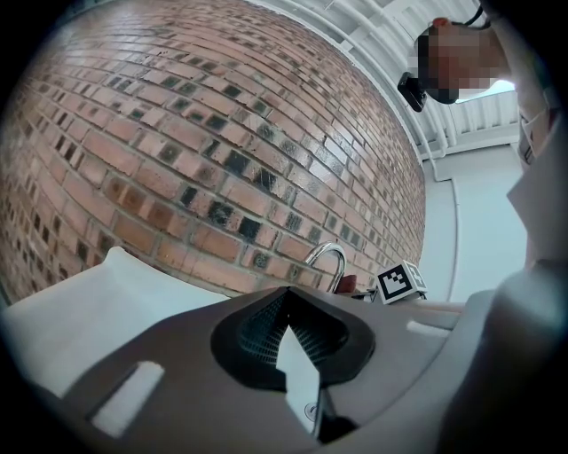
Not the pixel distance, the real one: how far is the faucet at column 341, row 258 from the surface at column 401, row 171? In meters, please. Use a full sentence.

Between the faucet at column 341, row 258 and the surface at column 401, row 171, the distance is 0.892 meters.

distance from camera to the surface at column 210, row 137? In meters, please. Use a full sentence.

The distance between the camera and the surface at column 210, row 137 comes out to 0.254 meters.

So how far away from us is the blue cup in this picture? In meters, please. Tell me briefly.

I can't see the blue cup here.

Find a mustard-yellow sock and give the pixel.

I can't see the mustard-yellow sock here.

